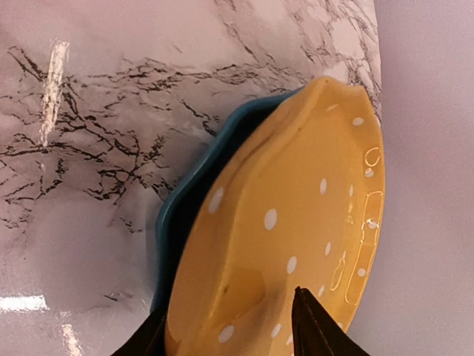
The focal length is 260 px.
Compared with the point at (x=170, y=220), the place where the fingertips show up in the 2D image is lower.
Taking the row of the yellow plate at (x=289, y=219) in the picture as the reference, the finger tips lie below it.
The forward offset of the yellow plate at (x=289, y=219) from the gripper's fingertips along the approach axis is 1.5 in.
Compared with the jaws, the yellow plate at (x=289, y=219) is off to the right.
